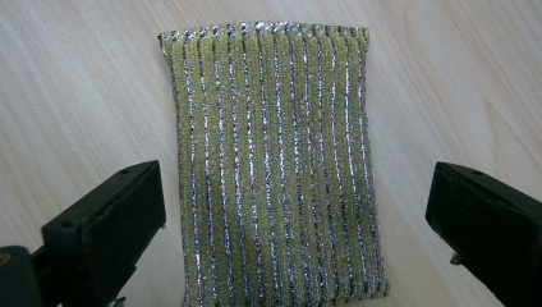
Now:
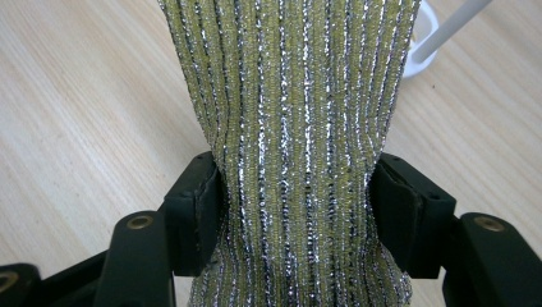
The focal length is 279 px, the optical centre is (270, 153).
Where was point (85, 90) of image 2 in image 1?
out of view
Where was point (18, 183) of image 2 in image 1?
out of view
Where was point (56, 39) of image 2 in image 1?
out of view
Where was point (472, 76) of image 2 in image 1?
out of view
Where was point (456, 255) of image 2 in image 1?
on the gripper
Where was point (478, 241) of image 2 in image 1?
on the gripper
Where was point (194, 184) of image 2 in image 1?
on the gripper
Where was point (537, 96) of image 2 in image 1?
out of view
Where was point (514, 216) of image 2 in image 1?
out of view
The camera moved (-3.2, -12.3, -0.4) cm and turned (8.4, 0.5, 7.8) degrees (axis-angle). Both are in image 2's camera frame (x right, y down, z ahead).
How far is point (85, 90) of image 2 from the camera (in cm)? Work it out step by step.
Match in image 1: out of view, so can't triangulate
Depth ≈ 16.7 cm
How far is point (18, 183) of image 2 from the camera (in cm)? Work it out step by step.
Match in image 1: out of view, so can't triangulate
Depth ≈ 15.3 cm
